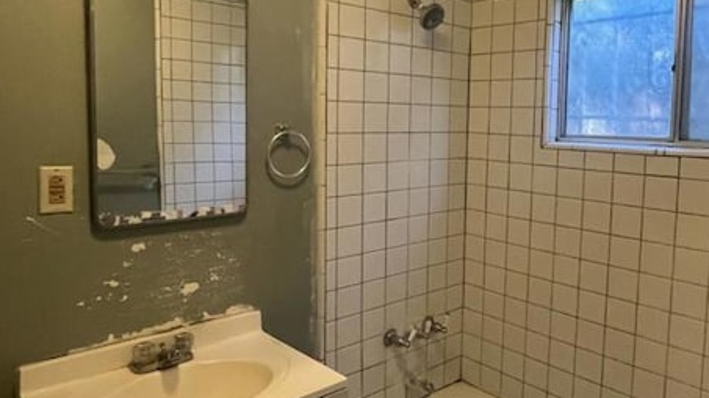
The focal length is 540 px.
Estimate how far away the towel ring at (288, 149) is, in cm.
168.1
